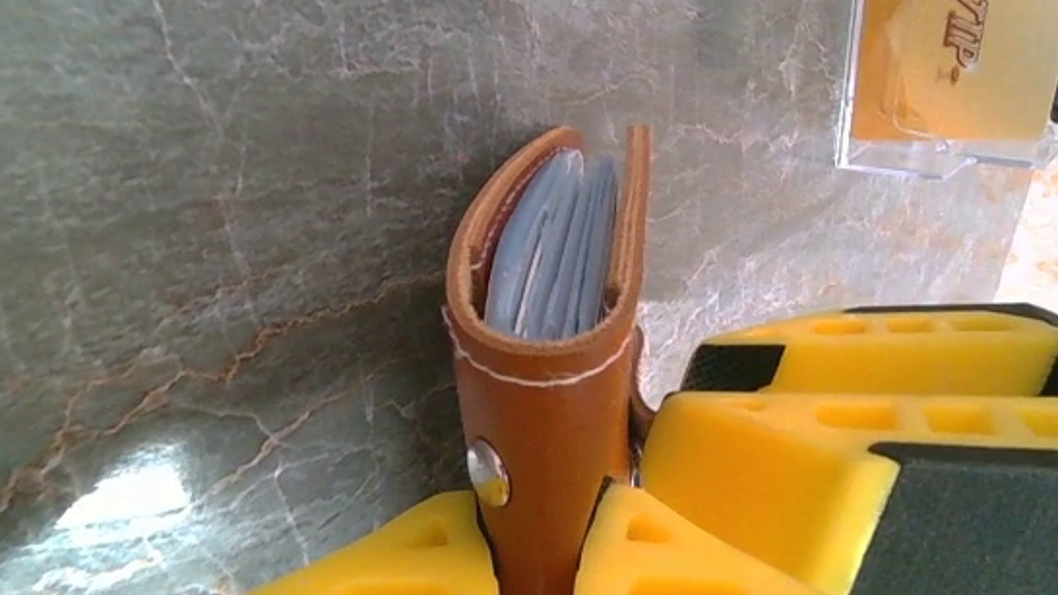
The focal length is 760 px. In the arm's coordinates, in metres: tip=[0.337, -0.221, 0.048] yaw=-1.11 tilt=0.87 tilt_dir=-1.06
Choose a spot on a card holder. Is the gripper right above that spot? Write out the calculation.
Card holder: pixel (543, 371)
Spot straight below the gripper: (348, 423)
Gap right in the image ≈ -0.011 m (as if seen from straight overhead; perspective puts the point's pixel right of the landing spot)
Gap up in the image ≈ 0.034 m
Image right, in the arm's axes = (cos(yaw), sin(yaw)) = (cos(-1.11), sin(-1.11)) = (0.445, -0.896)
Image up, in the arm's axes = (-sin(yaw), cos(yaw)) = (0.896, 0.445)
Move = gap right * image right + gap up * image up = -0.011 * (0.445, -0.896) + 0.034 * (0.896, 0.445) = (0.026, 0.025) m
New position = tip + move = (0.337, -0.221) + (0.026, 0.025) = (0.363, -0.196) m
Distance to move = sqrt(0.026^2 + 0.025^2) = 0.036 m
Lined up (within 0.02 m)? 0.036 >= 0.02, so no
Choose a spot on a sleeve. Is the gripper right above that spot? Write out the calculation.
Sleeve: pixel (940, 154)
Spot straight below the gripper: (348, 423)
Gap right in the image ≈ 0.207 m
Gap up in the image ≈ 0.000 m
Image right, in the arm's axes = (cos(yaw), sin(yaw)) = (cos(-1.11), sin(-1.11)) = (0.445, -0.896)
Image up, in the arm's axes = (-sin(yaw), cos(yaw)) = (0.896, 0.445)
Move = gap right * image right + gap up * image up = 0.207 * (0.445, -0.896) + 0.000 * (0.896, 0.445) = (0.092, -0.185) m
New position = tip + move = (0.337, -0.221) + (0.092, -0.185) = (0.429, -0.406) m
Distance to move = sqrt(0.092^2 + (-0.185)^2) = 0.207 m
Lined up (within 0.02 m)? 0.207 >= 0.02, so no
